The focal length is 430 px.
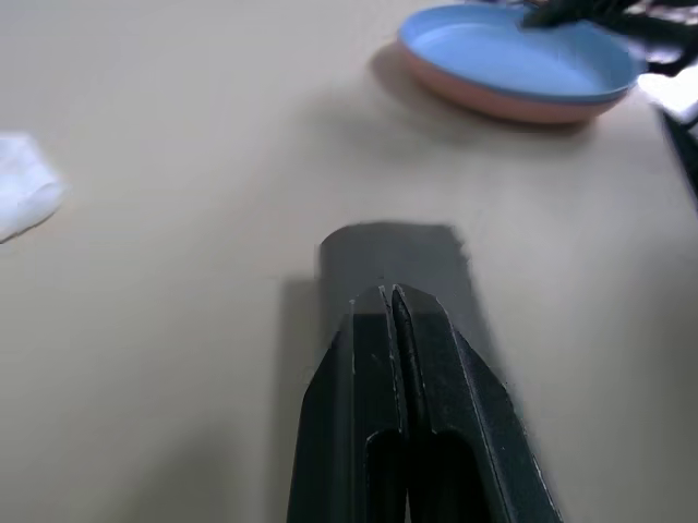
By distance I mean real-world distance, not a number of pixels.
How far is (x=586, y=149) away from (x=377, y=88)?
0.151 m

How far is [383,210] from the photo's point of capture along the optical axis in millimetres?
217

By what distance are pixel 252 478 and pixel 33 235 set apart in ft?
0.477

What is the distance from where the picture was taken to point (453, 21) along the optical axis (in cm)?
40.3

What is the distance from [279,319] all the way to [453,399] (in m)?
0.113

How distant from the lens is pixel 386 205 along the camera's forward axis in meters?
0.222

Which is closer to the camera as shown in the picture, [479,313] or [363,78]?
[479,313]

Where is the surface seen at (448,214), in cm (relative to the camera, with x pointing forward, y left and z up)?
(22.1, -5.0, 2.5)

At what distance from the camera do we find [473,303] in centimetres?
17.1

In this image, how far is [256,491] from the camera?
0.401ft

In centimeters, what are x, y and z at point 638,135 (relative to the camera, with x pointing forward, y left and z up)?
(31.2, -21.0, 9.4)

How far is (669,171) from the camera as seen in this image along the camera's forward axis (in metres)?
0.281

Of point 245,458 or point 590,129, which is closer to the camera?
point 245,458

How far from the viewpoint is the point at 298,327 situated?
16.4 centimetres

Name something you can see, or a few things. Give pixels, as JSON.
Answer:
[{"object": "pink plate", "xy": [480, 104]}]

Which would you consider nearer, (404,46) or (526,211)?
(526,211)

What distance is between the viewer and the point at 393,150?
0.265 m

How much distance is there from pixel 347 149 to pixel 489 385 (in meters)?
0.215
